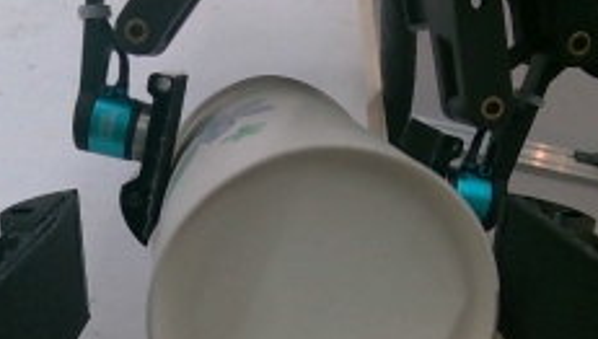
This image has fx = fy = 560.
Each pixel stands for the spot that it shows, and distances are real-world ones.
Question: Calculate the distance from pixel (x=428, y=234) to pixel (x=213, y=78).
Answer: about 0.264 m

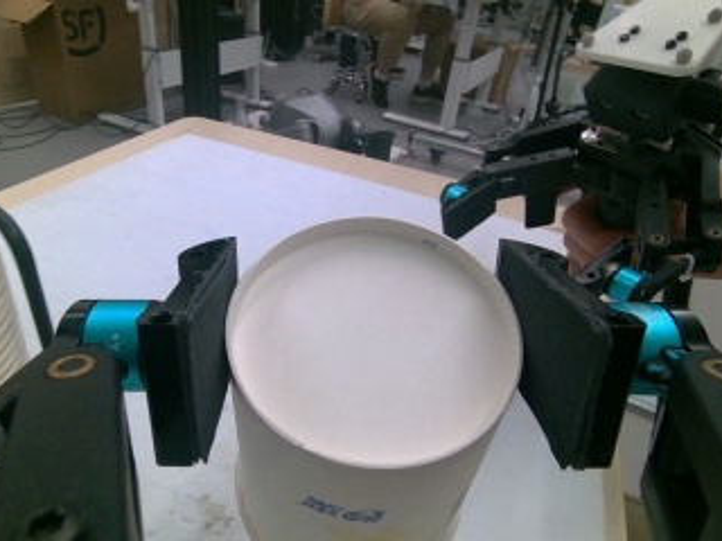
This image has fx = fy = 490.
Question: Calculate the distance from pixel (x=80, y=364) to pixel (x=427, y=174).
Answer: about 0.594 m

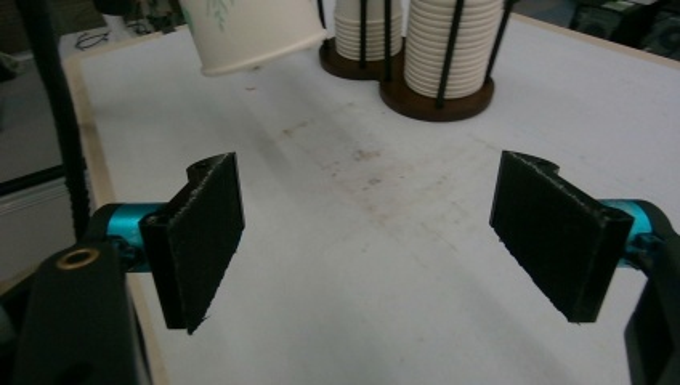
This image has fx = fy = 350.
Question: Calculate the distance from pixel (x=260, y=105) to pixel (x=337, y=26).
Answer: about 0.119 m

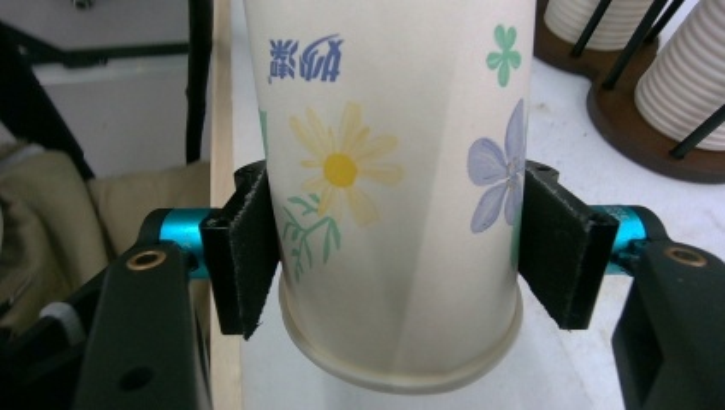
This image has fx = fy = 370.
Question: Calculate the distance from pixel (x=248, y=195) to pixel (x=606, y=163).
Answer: about 0.229 m

